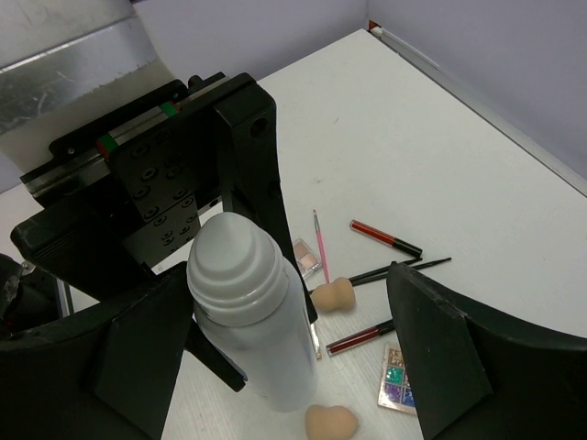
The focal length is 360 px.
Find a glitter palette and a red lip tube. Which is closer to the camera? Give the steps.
Glitter palette: at (396, 380), depth ≈ 40.7 cm
Red lip tube: at (385, 236), depth ≈ 49.2 cm
Depths: 40.7 < 49.2
Closer to the camera: glitter palette
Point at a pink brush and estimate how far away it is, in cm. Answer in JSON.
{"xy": [320, 246], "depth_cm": 51.1}
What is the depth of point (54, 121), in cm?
10.6
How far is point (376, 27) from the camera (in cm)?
76.9
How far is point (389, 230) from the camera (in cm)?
50.7
